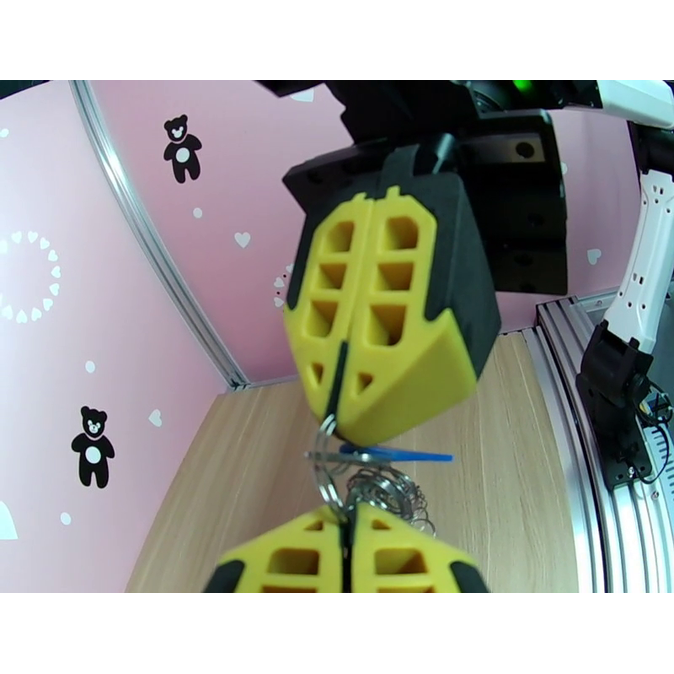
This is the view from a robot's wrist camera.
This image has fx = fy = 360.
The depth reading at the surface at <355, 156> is 10.8 centimetres.
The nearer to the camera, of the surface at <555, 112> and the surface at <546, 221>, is the surface at <546, 221>.
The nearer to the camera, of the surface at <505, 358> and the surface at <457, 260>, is the surface at <457, 260>.
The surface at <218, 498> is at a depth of 54.7 centimetres.
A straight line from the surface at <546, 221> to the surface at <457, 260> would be 5.1 centimetres long.
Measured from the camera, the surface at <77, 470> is 44.0 centimetres away.
